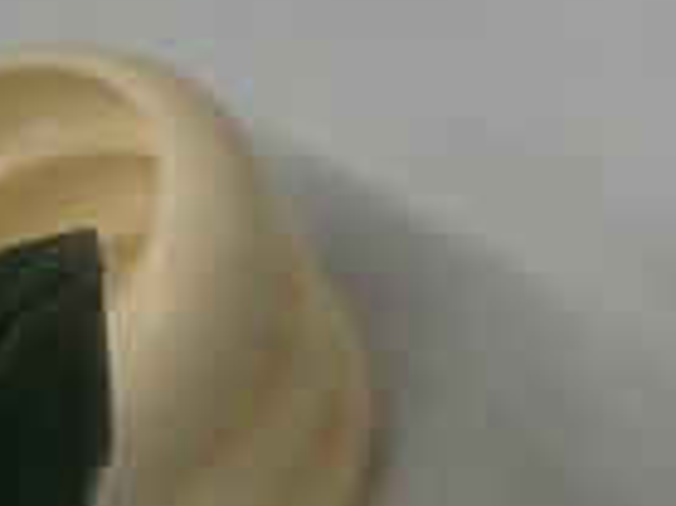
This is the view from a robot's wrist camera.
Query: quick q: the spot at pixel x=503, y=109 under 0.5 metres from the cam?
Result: Yes.
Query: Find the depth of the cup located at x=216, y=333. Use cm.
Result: 17.0 centimetres.
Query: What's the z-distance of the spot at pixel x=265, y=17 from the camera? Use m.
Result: 0.341 metres.
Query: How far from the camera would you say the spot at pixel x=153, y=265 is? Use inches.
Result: 6.8 inches.
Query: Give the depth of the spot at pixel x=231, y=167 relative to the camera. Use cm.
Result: 18.5 centimetres.
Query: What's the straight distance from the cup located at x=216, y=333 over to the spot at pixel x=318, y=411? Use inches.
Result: 1.7 inches.
